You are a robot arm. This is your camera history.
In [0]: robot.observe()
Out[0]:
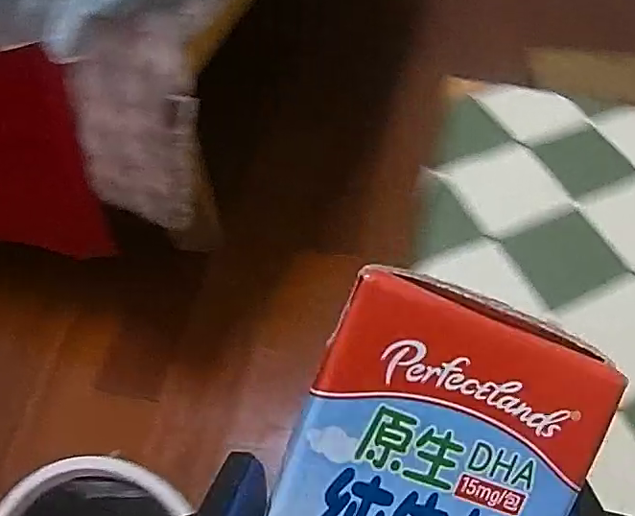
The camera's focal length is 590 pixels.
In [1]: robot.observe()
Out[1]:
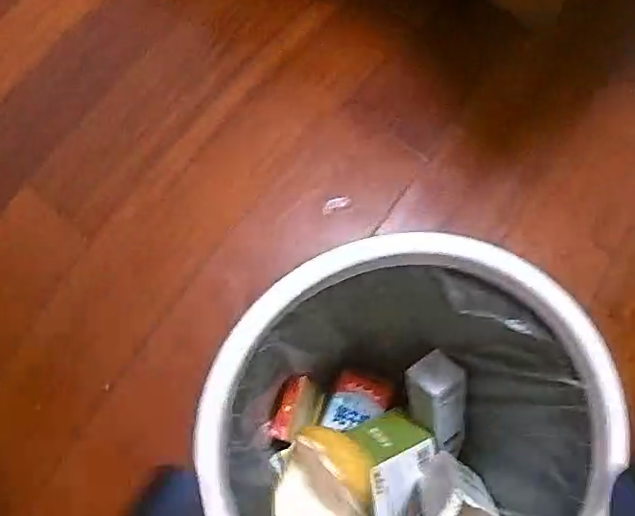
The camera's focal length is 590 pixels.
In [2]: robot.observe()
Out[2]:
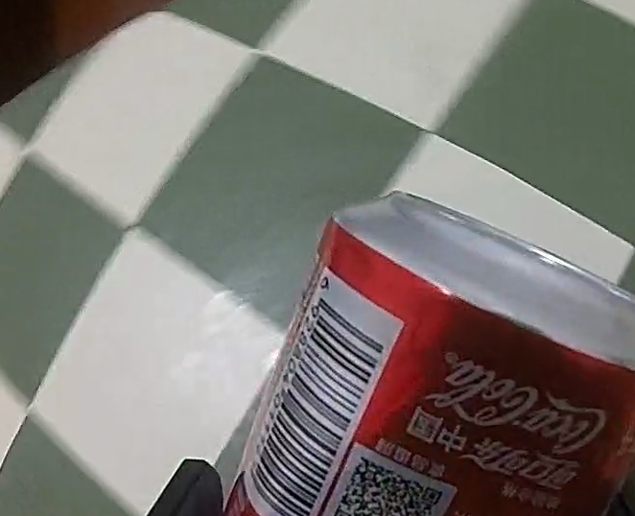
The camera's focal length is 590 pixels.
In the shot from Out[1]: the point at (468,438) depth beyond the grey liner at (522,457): 90 millimeters.
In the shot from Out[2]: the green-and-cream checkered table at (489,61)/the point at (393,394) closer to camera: The point at (393,394).
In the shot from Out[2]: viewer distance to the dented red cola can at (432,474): 77 millimeters.
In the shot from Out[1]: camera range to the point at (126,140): 650 millimeters.
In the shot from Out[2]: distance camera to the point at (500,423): 74 millimeters.
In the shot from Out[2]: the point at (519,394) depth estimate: 73 millimeters.
